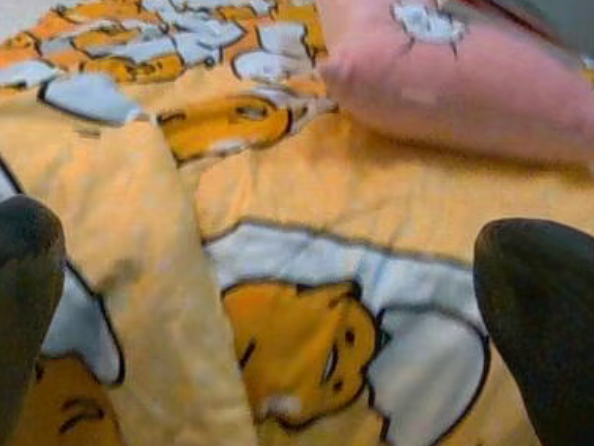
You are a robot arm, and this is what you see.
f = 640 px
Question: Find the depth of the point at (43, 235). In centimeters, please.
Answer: 9.0 centimeters

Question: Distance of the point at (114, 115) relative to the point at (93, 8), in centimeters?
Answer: 60.3 centimeters

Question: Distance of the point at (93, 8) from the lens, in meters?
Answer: 1.032 meters

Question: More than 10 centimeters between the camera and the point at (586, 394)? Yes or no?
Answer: no

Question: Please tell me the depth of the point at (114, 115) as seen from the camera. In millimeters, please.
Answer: 527 millimeters

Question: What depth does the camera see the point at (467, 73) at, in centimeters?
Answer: 54.9 centimeters

